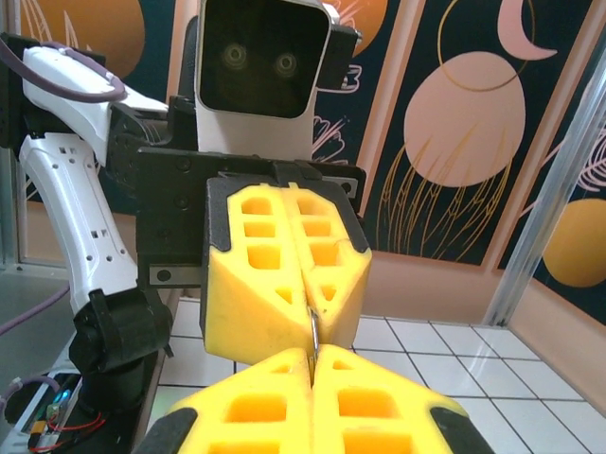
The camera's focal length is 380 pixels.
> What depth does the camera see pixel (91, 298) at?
It's 356mm away.
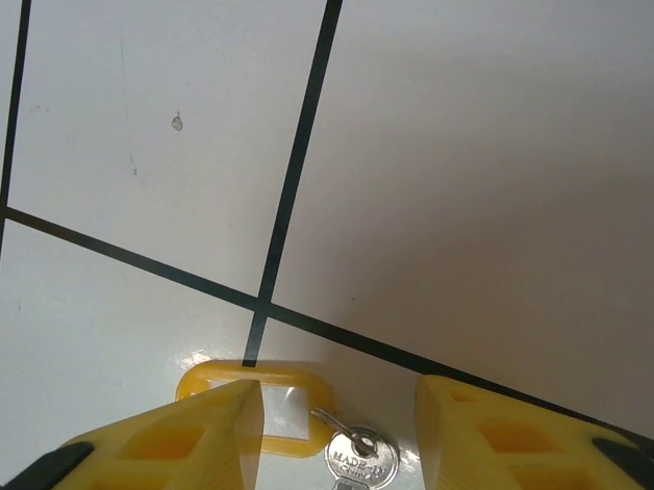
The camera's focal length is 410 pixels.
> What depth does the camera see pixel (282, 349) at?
It's 108mm away.
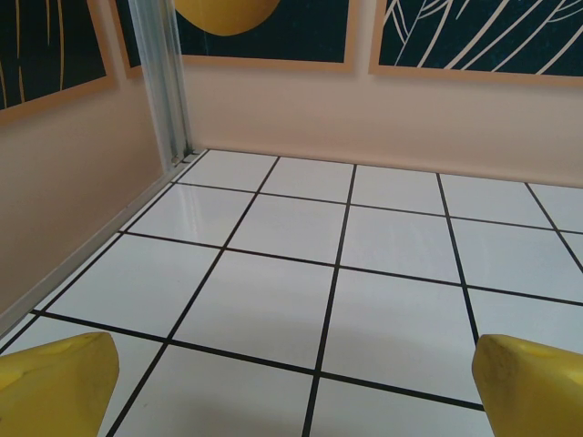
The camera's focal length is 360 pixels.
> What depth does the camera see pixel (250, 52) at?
It's 458mm away.
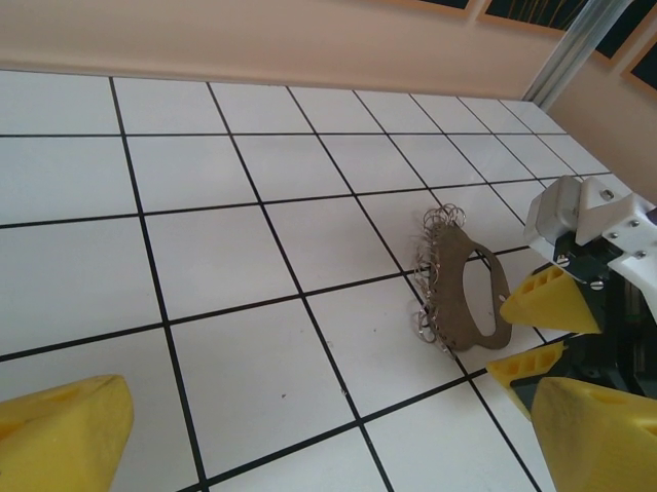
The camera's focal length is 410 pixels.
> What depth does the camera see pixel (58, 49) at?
It's 422mm away.
